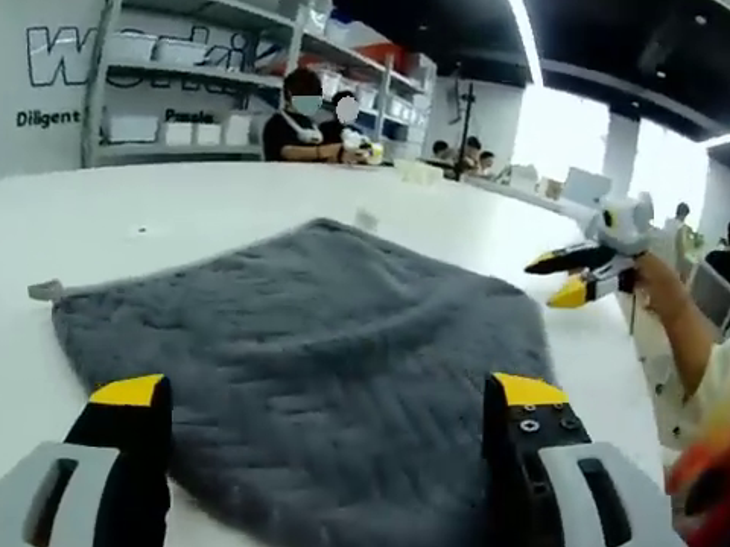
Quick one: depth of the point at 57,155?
54.2 inches

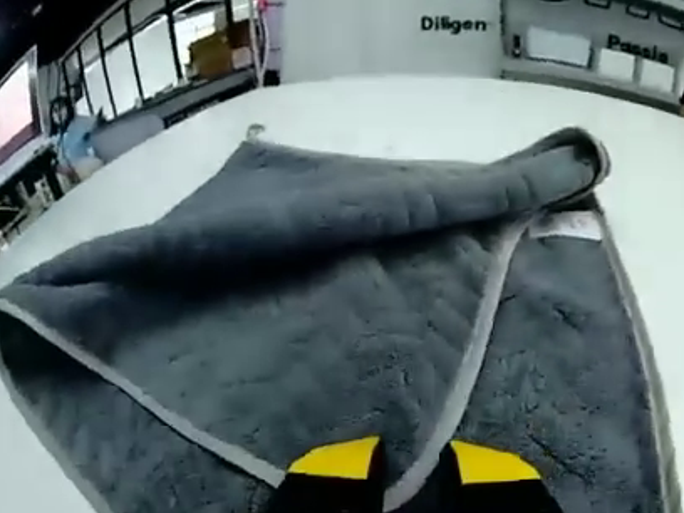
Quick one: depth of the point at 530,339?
5.4 inches

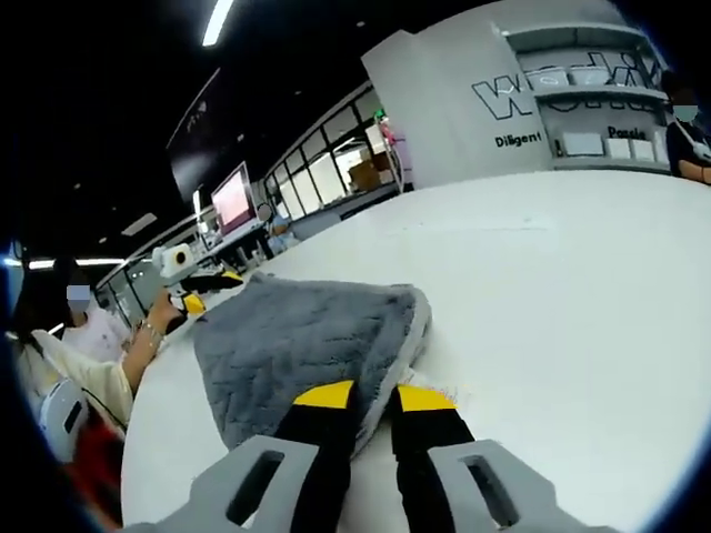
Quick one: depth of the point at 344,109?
129.7 inches

